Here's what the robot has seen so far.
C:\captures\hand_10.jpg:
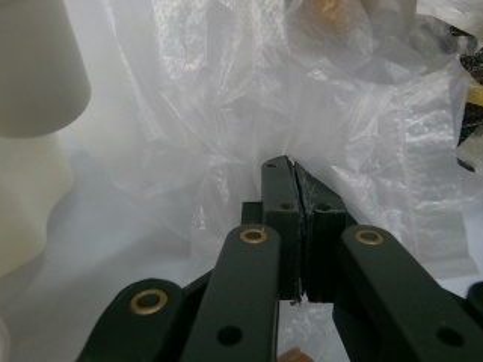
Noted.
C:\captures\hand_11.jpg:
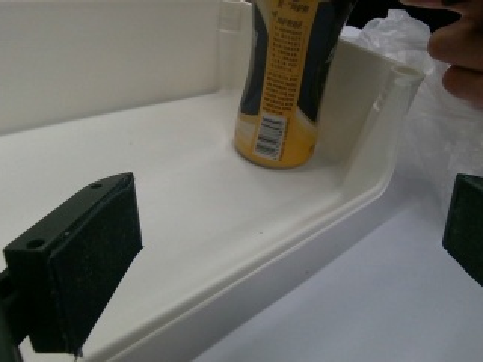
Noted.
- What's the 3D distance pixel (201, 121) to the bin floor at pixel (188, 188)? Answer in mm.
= 82
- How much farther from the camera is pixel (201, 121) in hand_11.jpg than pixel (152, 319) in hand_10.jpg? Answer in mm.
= 223
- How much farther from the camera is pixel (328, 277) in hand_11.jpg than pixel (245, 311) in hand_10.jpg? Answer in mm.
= 117
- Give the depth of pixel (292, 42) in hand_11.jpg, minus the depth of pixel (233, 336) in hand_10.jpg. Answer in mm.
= 144
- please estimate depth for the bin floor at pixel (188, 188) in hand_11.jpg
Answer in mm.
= 211
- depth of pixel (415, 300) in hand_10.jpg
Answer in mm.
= 51
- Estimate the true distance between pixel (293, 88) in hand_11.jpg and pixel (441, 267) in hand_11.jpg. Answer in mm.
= 137
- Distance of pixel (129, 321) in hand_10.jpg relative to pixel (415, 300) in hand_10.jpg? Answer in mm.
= 45
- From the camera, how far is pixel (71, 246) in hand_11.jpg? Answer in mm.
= 67
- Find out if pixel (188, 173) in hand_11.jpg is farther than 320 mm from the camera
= No.
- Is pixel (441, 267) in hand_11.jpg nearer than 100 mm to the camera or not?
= No.
